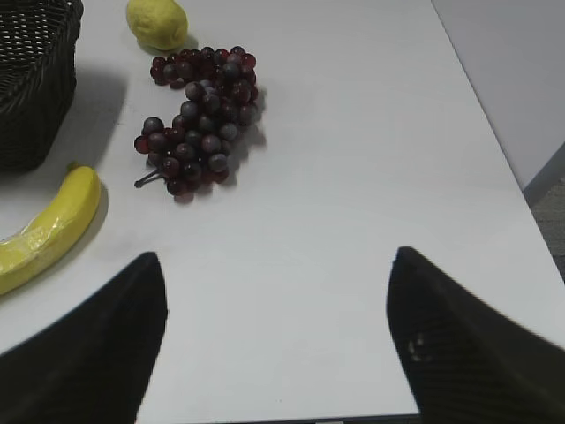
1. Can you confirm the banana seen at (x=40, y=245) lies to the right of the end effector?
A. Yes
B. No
B.
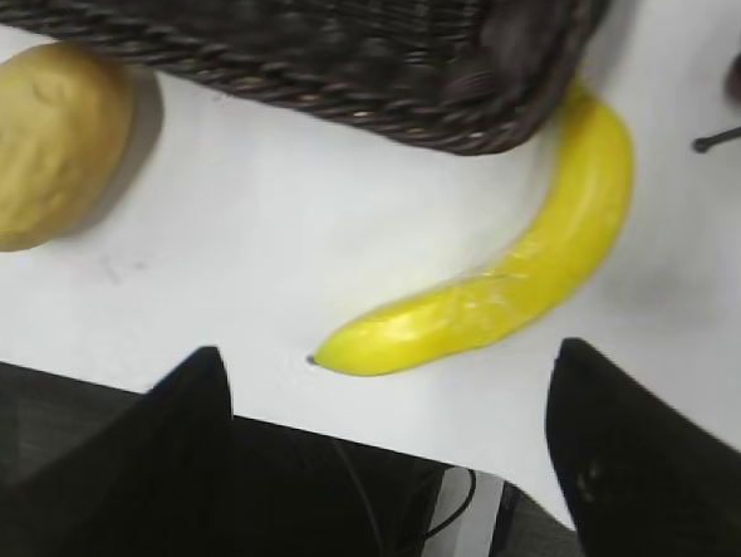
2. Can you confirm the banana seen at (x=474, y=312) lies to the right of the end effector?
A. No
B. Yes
B.
